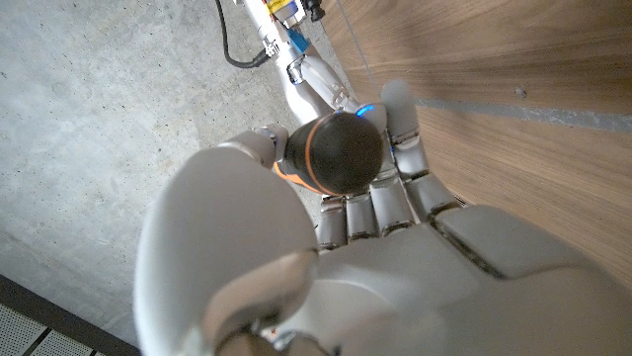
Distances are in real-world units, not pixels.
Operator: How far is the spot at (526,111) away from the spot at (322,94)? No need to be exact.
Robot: 26 centimetres.
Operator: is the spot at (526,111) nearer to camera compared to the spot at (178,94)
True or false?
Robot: True.
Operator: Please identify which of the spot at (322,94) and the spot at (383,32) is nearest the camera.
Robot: The spot at (322,94).
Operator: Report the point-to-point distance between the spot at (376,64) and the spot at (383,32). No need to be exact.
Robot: 11 centimetres.
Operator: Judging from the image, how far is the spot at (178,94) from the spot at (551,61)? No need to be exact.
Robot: 92 centimetres.
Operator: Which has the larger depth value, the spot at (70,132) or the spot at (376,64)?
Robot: The spot at (70,132).
